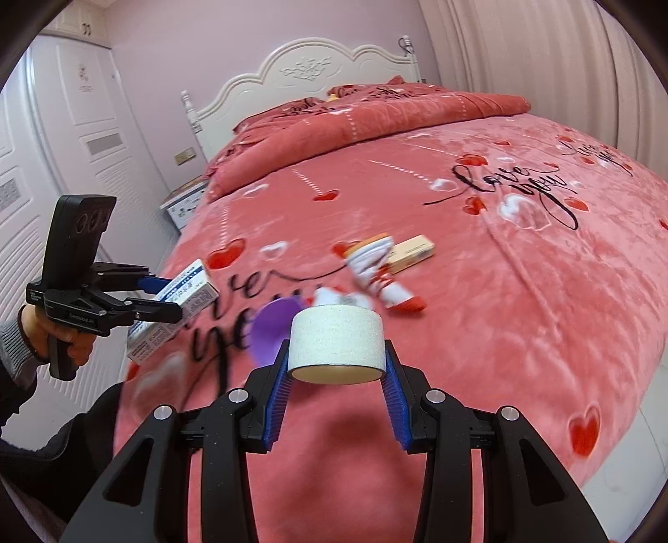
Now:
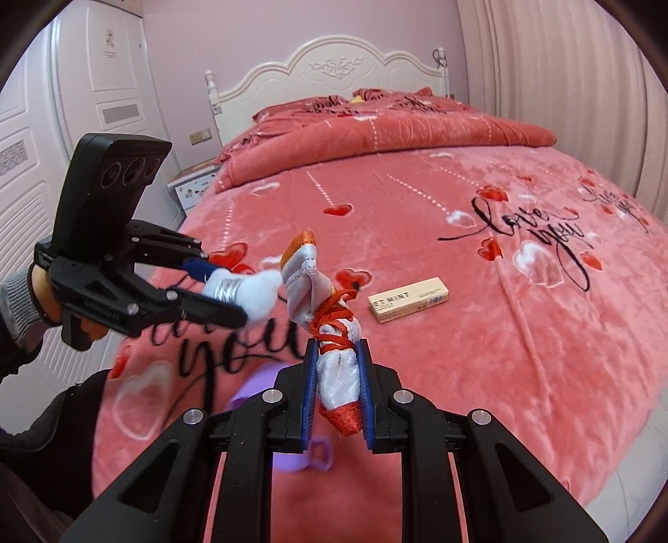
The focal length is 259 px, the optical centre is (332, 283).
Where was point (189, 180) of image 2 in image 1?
[180, 199]
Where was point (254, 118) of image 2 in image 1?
[234, 130]
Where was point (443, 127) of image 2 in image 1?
[417, 109]
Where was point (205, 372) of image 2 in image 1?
[218, 353]
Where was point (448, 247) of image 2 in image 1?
[434, 210]
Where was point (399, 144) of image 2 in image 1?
[377, 131]
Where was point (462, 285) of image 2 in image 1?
[451, 238]
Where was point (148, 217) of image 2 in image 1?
[145, 241]
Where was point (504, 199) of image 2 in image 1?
[483, 163]
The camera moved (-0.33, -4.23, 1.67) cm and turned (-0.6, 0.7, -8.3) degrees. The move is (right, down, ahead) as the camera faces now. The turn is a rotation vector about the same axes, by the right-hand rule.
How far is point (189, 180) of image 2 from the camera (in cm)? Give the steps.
In image 1: (180, 199)
Lens distortion: too large to triangulate
Depth ≈ 141.2 cm
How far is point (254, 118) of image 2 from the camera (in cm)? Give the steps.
In image 1: (234, 130)
Lens distortion: too large to triangulate
Depth ≈ 153.1 cm
